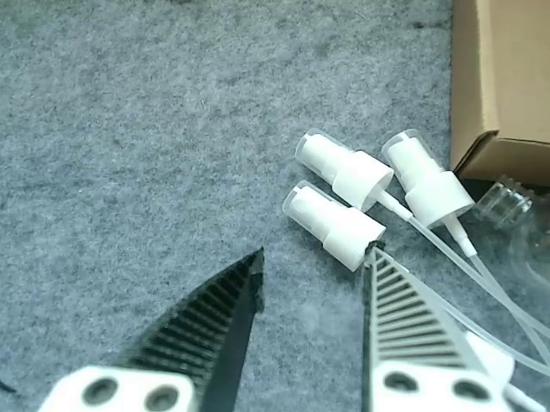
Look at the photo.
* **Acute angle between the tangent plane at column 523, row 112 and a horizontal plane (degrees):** 2
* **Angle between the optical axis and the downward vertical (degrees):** 19
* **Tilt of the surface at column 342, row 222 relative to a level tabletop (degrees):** 9
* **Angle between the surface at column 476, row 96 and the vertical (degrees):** 1
